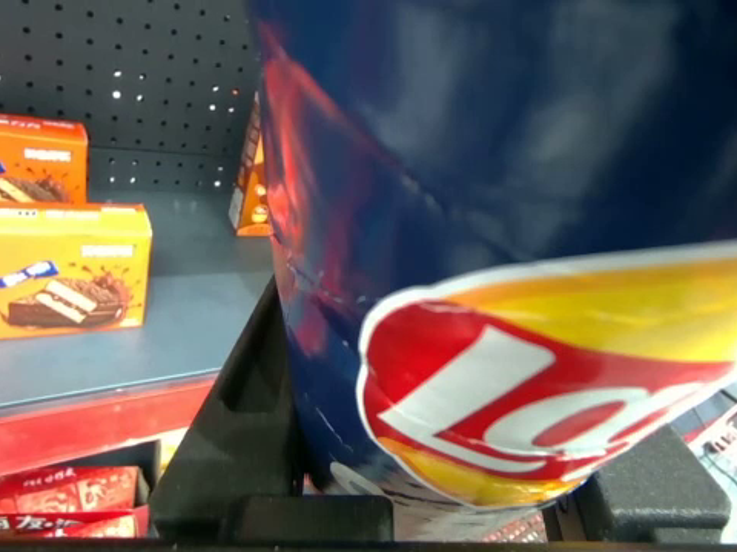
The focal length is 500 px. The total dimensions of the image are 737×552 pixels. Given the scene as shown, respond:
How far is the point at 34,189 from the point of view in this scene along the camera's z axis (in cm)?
46.1

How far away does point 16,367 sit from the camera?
0.376 meters

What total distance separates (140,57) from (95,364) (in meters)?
0.310

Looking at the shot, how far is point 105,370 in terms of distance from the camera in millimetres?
399

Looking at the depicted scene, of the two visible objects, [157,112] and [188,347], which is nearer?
[188,347]

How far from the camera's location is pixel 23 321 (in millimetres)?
386

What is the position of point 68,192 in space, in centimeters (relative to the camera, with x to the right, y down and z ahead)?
(-28.2, -7.9, 47.6)

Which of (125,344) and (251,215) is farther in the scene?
(251,215)

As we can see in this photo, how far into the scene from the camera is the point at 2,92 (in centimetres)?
47.4

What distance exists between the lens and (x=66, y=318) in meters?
0.401

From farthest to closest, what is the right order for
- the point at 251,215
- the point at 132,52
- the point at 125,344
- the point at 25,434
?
the point at 251,215 → the point at 132,52 → the point at 125,344 → the point at 25,434

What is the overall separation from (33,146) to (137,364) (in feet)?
0.697

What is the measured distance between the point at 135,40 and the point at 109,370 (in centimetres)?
32.3

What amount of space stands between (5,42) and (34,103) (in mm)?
58

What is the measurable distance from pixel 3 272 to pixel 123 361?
108mm

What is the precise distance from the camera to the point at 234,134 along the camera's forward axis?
2.008 ft

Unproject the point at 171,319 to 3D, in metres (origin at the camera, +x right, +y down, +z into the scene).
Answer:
(-0.179, 0.040, 0.459)

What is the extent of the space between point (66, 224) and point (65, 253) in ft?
0.070

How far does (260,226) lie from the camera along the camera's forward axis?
589 millimetres

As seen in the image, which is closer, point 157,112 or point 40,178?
point 40,178

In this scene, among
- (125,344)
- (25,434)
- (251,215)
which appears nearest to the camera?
(25,434)

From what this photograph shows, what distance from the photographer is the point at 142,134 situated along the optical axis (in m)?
0.560

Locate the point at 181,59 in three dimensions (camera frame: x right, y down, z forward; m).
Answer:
(-0.195, -0.227, 0.528)
